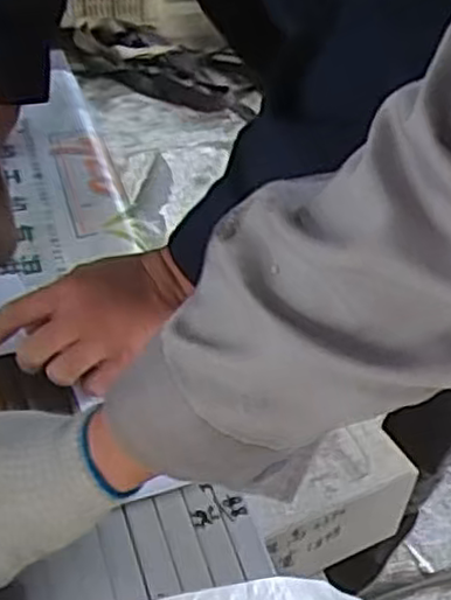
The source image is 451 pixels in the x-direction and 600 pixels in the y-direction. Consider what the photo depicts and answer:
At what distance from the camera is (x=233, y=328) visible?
396 millimetres

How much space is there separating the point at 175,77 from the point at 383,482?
2073 millimetres

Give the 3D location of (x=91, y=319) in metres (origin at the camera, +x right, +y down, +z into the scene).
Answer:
(-0.098, 0.016, 0.605)

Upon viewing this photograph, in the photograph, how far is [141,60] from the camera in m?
2.624

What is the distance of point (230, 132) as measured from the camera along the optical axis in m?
2.351

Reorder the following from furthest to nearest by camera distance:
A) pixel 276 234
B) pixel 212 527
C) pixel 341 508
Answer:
pixel 341 508 → pixel 212 527 → pixel 276 234

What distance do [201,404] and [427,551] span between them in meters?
0.986

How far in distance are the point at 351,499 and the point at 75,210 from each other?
39.7 centimetres

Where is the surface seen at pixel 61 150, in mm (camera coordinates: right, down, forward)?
(-175, -156, 913)

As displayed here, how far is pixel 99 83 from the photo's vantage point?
2.585m

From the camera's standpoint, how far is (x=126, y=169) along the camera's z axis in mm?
2169

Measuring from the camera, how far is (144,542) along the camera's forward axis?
0.523 meters

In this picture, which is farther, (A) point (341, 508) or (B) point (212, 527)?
(A) point (341, 508)

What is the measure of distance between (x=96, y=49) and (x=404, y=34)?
2311mm

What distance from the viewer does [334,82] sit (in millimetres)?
496

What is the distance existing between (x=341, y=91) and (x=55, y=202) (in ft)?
1.365

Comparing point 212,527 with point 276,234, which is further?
point 212,527

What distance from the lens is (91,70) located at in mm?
2622

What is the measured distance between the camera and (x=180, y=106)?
2.446 metres

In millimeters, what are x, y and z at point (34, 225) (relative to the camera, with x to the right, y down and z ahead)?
(-183, -67, 808)

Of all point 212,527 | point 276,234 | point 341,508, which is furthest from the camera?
point 341,508

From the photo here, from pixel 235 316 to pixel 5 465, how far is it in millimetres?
165
